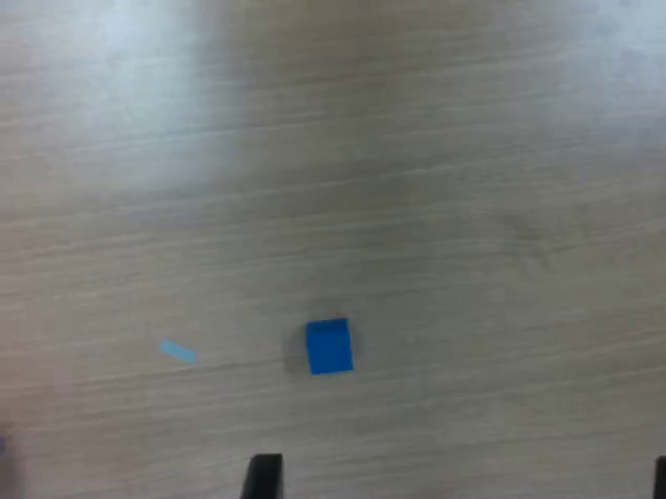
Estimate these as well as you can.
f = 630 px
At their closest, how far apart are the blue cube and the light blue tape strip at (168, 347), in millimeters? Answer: 71
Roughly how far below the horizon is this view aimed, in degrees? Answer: 80
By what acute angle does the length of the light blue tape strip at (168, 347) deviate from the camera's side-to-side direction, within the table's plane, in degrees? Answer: 26
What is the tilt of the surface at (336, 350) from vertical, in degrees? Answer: 88
